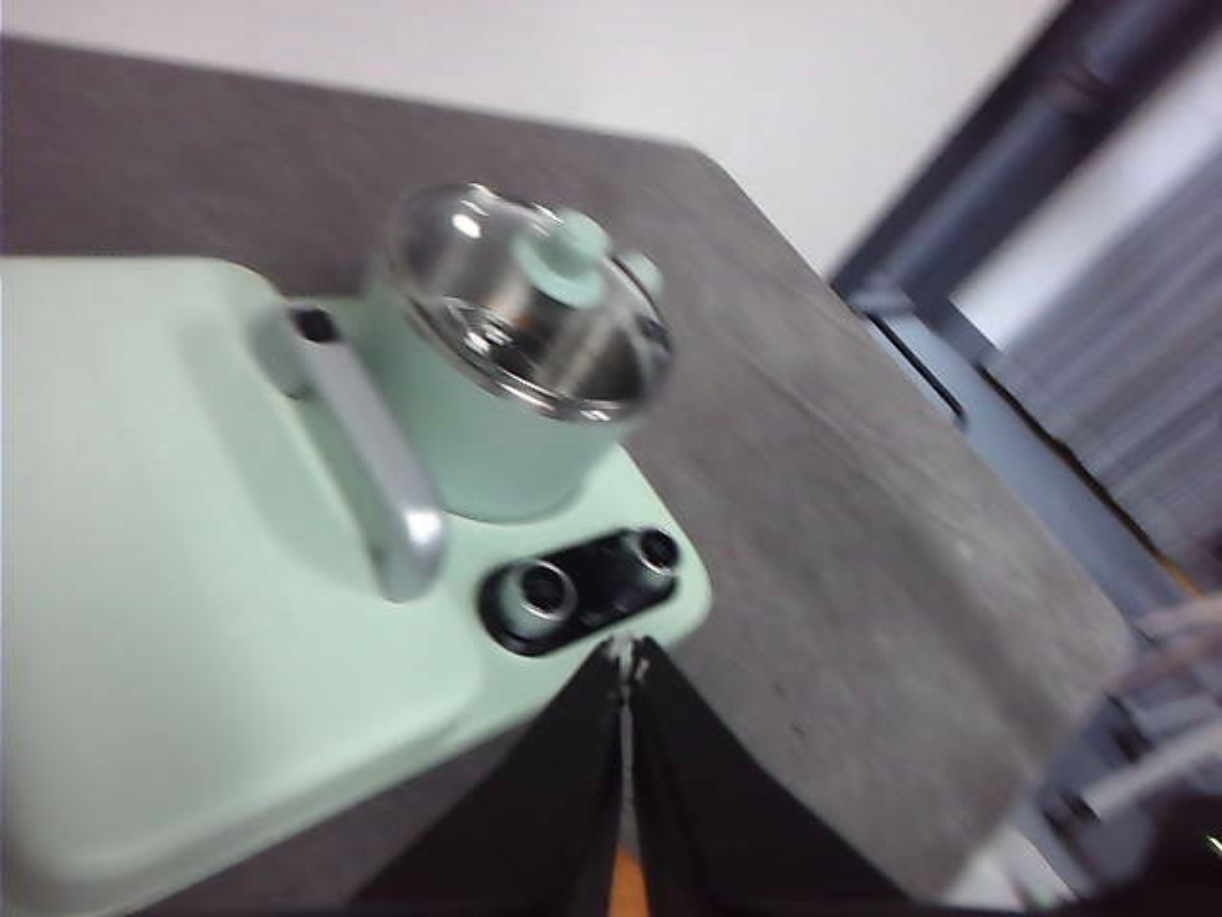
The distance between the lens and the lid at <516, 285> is 43.0 cm.
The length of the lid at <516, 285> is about 15.5 cm.
